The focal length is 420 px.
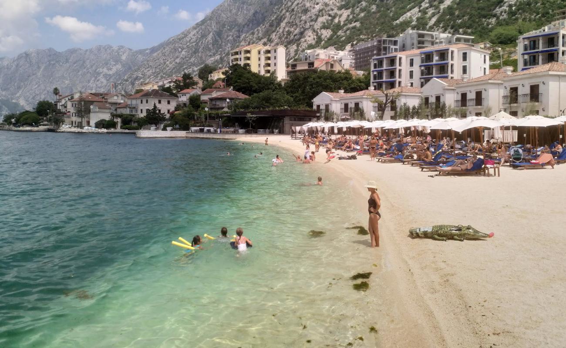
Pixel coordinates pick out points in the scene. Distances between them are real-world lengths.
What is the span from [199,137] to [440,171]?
59812mm

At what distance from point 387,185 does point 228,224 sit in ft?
22.5

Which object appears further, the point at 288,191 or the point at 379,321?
the point at 288,191

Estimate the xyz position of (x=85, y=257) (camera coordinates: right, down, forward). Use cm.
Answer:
(-442, 187, 948)

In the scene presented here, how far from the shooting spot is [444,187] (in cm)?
1452

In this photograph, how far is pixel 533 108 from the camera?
34.1 m

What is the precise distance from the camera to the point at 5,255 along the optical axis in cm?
967

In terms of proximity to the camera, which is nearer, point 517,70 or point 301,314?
point 301,314

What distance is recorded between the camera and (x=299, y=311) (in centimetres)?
638

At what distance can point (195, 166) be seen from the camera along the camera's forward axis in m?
29.8

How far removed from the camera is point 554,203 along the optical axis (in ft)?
35.2

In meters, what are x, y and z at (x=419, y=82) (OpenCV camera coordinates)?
(23.50, -15.65, 72.81)

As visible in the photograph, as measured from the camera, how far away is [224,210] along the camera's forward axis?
1407cm

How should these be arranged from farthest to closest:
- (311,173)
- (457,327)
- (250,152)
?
(250,152)
(311,173)
(457,327)

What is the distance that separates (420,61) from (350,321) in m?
74.0

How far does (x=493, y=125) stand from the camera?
2103 centimetres

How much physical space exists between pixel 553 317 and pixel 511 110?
37633 mm

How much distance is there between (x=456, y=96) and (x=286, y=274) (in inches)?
1648

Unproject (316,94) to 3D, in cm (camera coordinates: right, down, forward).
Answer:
(615, -1466, 7831)

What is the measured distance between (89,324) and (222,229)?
4.27 m

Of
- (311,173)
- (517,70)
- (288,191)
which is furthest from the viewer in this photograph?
(517,70)

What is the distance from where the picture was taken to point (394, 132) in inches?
1636

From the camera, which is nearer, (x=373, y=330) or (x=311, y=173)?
(x=373, y=330)
